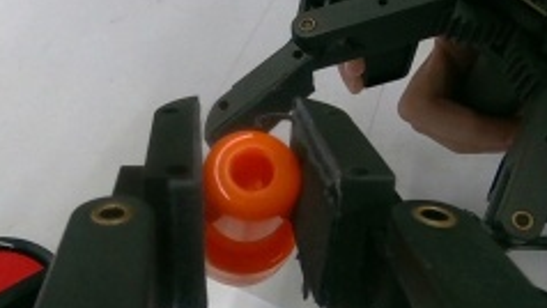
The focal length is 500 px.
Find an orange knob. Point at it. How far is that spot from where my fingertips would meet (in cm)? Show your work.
Where the fingertips would meet: at (233, 167), depth ≈ 10.8 cm
Orange knob: at (249, 164), depth ≈ 10.6 cm
Ahead = object depth - fingertip depth = 10.6 - 10.8 = -0.2 cm
Right of the fingertips ≈ 0.3 cm
Down from the fingertips ≈ -0.1 cm
Straight-line distance = √(ahead² + right² + down²) = √((-0.2)² + 0.3² + (-0.1)²) = 0.4 cm
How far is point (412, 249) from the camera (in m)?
0.070
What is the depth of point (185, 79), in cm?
30.2
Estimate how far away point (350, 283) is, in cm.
8.9
